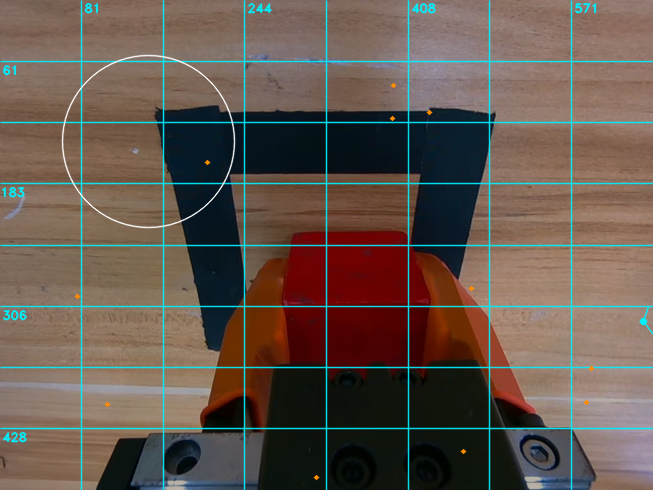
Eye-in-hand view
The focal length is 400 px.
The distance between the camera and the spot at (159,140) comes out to 12.7 cm.
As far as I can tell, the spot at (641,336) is 16.5 cm from the camera.
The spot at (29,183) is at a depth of 13.6 cm.
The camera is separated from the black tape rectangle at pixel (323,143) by 12.6 cm.
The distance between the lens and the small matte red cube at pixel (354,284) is 11.3 cm.
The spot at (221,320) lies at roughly 16.7 cm from the camera.
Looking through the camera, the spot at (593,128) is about 12.0 cm away.
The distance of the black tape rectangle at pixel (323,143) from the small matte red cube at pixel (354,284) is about 4.6 cm.
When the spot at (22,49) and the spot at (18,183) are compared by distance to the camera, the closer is the spot at (22,49).
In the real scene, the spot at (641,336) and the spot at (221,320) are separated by 17.5 cm, point to point.
